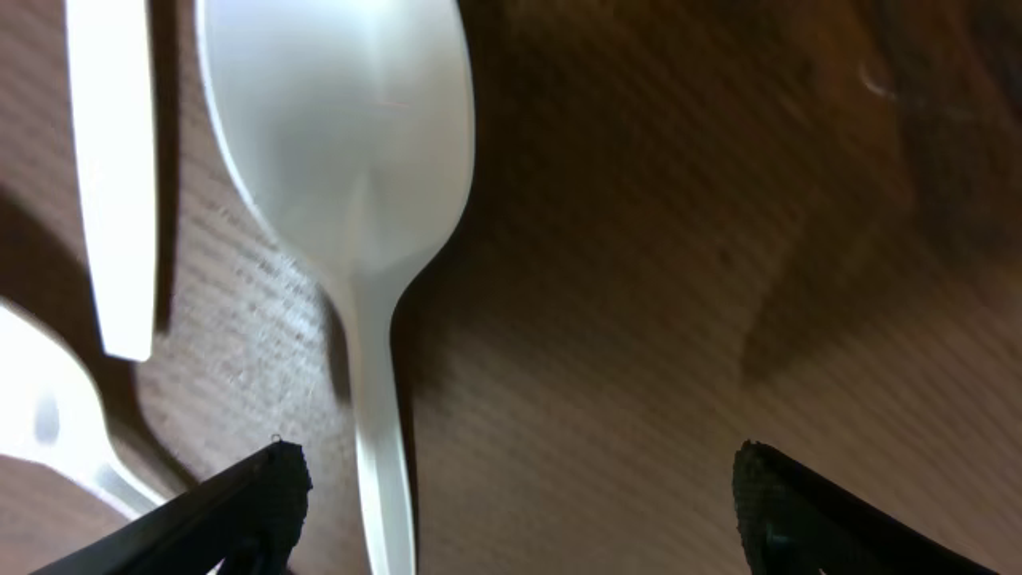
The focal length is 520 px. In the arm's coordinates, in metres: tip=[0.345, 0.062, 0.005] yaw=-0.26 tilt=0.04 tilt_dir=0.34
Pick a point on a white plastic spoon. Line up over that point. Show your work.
White plastic spoon: pixel (51, 409)
Where the gripper would land: (507, 415)
Offset right in the picture ≈ -0.089 m
Offset up in the picture ≈ 0.006 m
Picture right, in the arm's axes = (cos(yaw), sin(yaw)) = (cos(-0.26), sin(-0.26)) = (0.966, -0.257)
Picture up, in the arm's axes = (-sin(yaw), cos(yaw)) = (0.257, 0.966)
Move = offset right × picture right + offset up × picture up = -0.089 × (0.966, -0.257) + 0.006 × (0.257, 0.966) = (-0.084, 0.029) m
New position = tip + move = (0.345, 0.062) + (-0.084, 0.029) = (0.261, 0.091) m
Length of the move = √((-0.084)² + 0.029²) = 0.089 m
Already lined up (within 0.02 m)? 0.089 ≥ 0.02, so no
